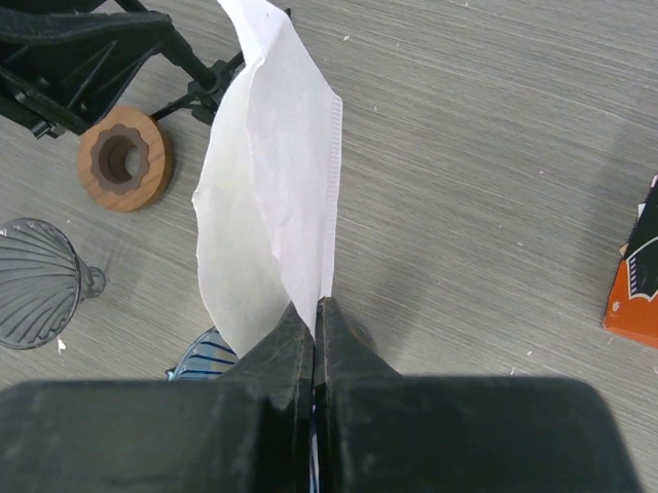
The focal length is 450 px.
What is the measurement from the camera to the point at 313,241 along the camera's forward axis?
0.13 meters

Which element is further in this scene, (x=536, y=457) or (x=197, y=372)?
(x=197, y=372)

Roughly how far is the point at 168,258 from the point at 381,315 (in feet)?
0.70

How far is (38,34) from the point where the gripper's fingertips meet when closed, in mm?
190

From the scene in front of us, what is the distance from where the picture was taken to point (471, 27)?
0.40 m

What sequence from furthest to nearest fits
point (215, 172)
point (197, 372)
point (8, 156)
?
1. point (8, 156)
2. point (197, 372)
3. point (215, 172)

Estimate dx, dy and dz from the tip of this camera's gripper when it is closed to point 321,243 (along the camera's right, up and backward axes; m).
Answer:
(0.002, 0.021, 0.019)

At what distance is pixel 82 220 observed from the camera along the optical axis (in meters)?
0.46

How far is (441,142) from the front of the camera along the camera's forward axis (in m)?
0.40

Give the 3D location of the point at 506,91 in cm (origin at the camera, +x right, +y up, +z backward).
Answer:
(15.6, 13.6, -39.2)

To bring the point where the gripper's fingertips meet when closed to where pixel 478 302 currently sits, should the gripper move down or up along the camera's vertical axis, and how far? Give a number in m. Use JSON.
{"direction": "down", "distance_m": 0.028}

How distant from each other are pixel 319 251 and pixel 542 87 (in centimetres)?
34.8

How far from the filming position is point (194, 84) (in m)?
0.37

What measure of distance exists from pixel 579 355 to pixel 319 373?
354 millimetres

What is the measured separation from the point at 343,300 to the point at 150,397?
37.1cm

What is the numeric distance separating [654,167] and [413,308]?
0.750 feet

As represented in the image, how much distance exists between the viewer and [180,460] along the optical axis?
0.100 ft

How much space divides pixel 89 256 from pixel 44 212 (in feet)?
0.24

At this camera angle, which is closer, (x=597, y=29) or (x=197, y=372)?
(x=197, y=372)

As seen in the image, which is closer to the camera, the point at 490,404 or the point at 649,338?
the point at 490,404

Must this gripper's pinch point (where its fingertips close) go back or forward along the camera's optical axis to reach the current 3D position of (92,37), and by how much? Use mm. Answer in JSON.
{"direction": "forward", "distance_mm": 83}

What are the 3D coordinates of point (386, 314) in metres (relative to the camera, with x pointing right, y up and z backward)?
(0.050, -0.060, -0.394)

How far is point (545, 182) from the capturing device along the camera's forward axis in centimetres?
38.0

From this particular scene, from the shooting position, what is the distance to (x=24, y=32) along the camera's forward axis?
20.4cm

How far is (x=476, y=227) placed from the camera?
0.39 m

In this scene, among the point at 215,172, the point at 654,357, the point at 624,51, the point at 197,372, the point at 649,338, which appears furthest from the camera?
the point at 624,51

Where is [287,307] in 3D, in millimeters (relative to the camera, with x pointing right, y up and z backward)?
(-11, -17, -121)
